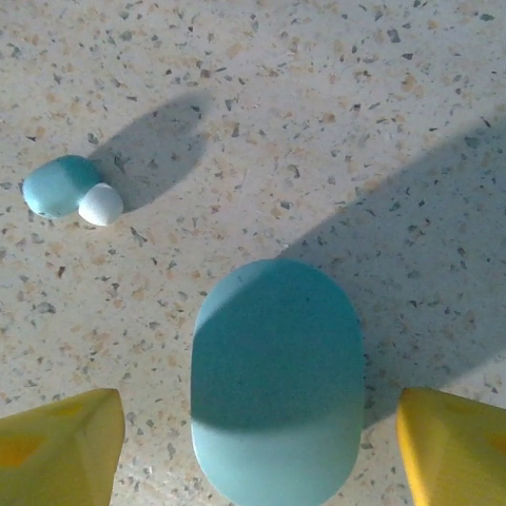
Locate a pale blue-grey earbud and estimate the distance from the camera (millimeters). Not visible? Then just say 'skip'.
(71, 190), 114 mm
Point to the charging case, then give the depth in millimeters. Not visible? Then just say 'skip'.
(275, 381), 95 mm
